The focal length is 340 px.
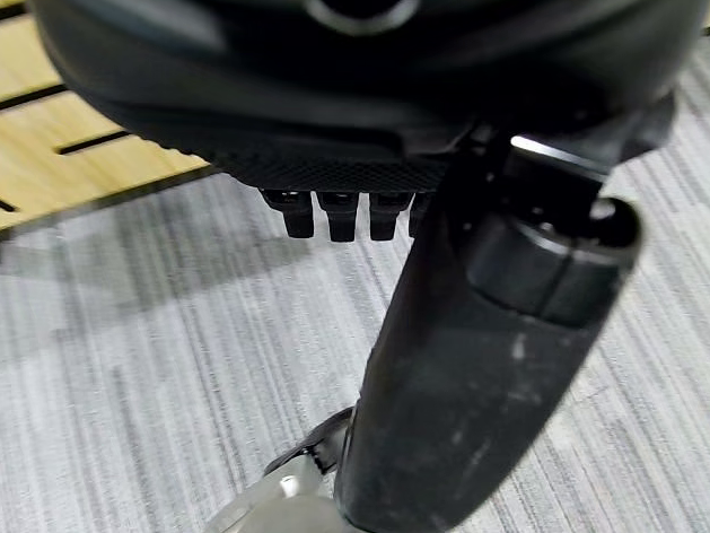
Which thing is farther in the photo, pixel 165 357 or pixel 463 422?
pixel 165 357

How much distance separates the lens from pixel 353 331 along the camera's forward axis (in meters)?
0.617

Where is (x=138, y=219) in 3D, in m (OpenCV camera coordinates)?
(-0.400, -0.086, 0.667)

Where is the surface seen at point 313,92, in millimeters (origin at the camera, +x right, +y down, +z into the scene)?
(-6, -24, 48)

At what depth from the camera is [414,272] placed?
0.196ft

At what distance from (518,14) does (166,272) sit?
2.301ft

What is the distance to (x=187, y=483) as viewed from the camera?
0.550 metres

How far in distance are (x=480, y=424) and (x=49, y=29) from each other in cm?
8.7

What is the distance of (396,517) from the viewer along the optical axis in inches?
3.26

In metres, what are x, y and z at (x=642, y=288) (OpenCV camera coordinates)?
(0.574, 0.044, 0.657)

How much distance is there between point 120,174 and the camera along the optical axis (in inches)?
22.28

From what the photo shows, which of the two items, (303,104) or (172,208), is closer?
(303,104)

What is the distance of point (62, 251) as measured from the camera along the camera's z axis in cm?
64.6

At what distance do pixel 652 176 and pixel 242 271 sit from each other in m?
0.892

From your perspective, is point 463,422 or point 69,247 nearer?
point 463,422

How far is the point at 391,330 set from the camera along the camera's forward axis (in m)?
0.067

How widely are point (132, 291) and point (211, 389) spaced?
22.5 centimetres

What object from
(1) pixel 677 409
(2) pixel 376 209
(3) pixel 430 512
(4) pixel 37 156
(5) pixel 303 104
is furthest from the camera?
(1) pixel 677 409

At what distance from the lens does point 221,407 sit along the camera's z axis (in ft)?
1.906

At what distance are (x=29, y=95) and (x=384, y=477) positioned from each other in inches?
21.36

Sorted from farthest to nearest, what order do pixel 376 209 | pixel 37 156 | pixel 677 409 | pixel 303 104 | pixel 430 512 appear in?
pixel 677 409 → pixel 37 156 → pixel 376 209 → pixel 430 512 → pixel 303 104

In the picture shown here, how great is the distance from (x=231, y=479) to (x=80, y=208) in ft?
1.825

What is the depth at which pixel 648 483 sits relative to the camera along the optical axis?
1.830 feet
